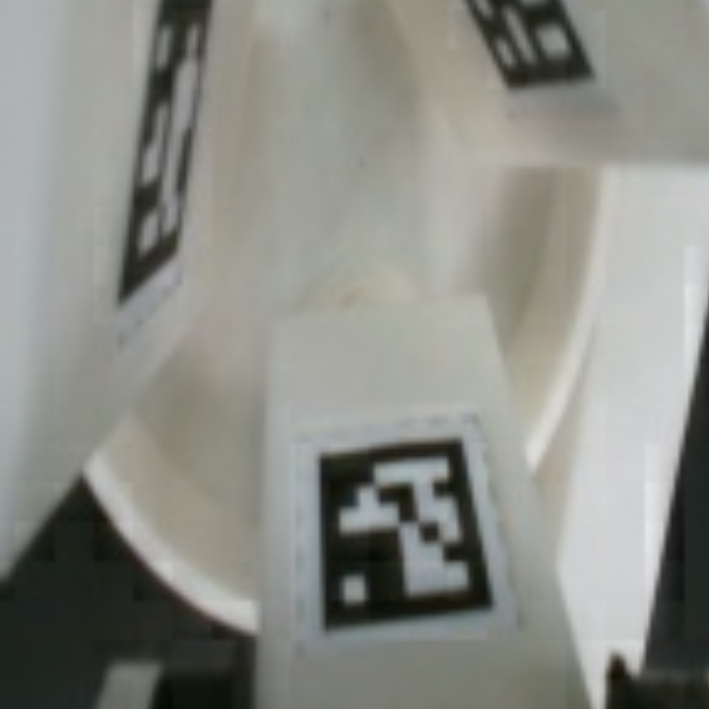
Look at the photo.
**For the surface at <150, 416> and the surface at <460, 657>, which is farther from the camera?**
The surface at <150, 416>.

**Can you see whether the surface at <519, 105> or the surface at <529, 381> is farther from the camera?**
The surface at <529, 381>.

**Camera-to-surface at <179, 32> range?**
86 mm.

